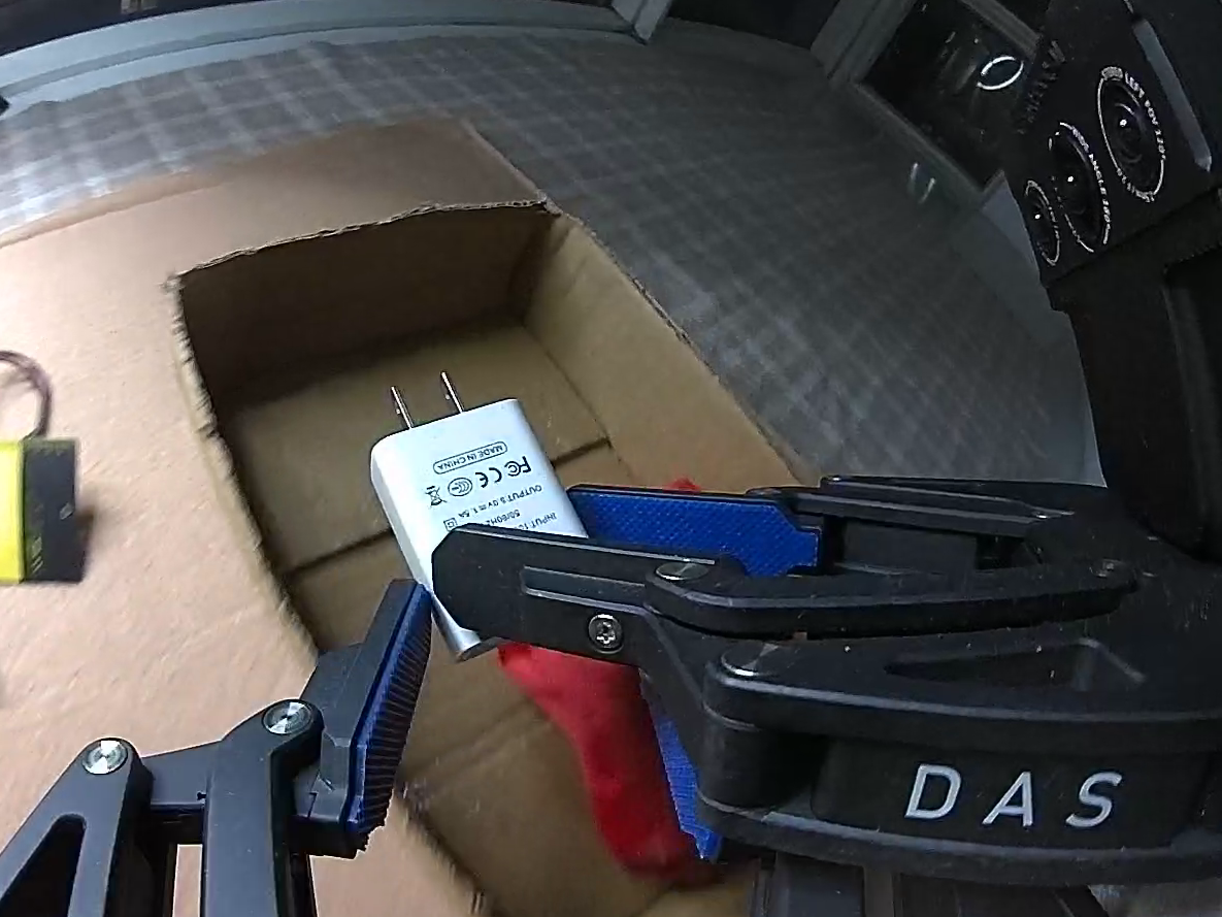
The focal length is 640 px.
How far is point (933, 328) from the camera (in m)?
0.518
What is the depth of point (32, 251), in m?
0.230
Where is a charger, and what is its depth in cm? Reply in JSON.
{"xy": [474, 495], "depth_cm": 12.7}
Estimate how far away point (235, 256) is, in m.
0.186
